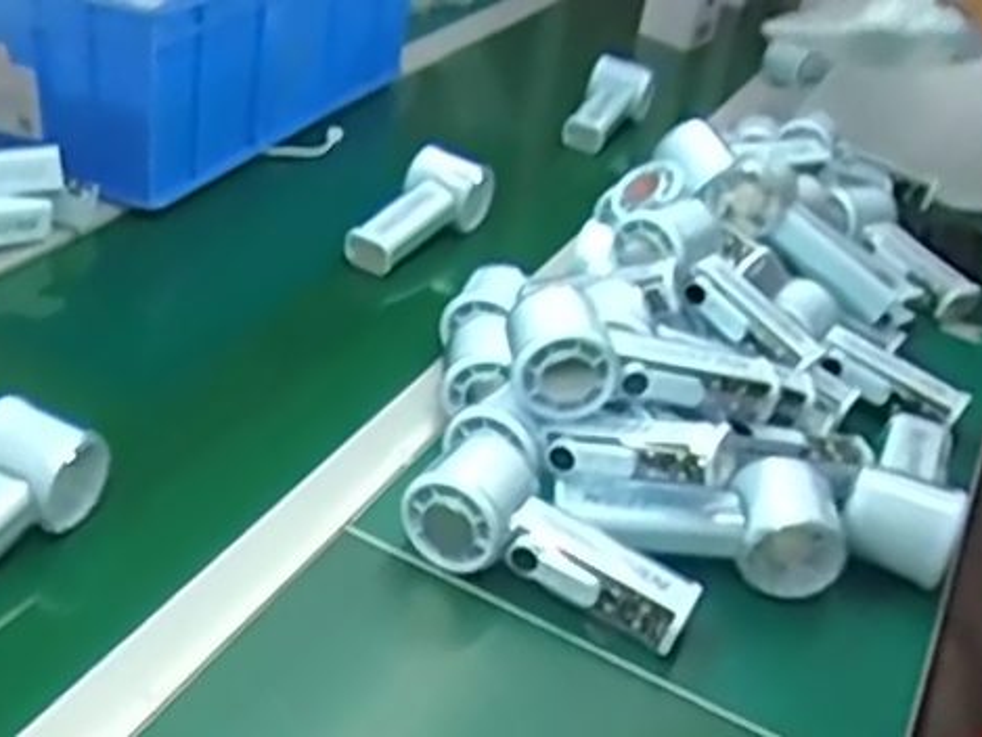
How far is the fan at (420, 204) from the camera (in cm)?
95.7
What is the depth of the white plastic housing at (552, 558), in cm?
63.1
